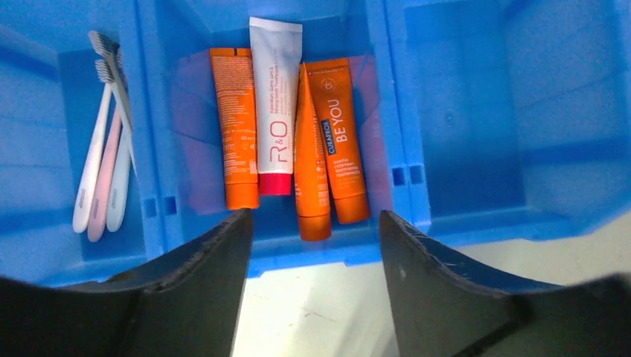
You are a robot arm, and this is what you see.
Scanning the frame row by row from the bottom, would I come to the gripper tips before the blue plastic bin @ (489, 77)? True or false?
True

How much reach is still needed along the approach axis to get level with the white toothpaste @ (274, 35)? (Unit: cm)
Around 20.4 centimetres

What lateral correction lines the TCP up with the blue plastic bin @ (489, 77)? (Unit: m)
Right by 0.166 metres

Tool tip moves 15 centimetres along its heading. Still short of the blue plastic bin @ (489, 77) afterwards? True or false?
True

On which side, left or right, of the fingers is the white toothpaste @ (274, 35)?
Left

